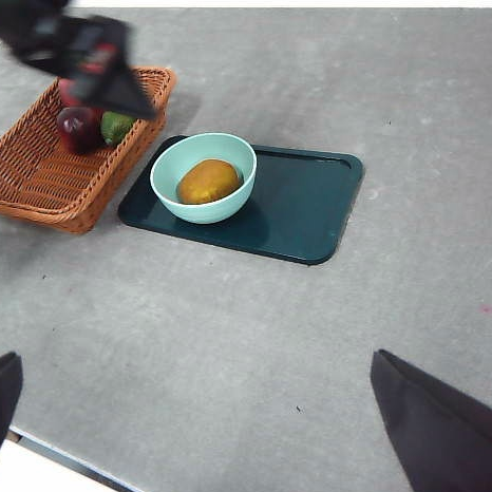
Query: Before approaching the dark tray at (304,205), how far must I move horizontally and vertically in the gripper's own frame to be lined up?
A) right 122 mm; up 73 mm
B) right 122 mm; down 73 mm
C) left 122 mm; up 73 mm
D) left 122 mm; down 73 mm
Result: B) right 122 mm; down 73 mm
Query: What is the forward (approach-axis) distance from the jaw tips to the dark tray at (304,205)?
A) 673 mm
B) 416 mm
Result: B) 416 mm
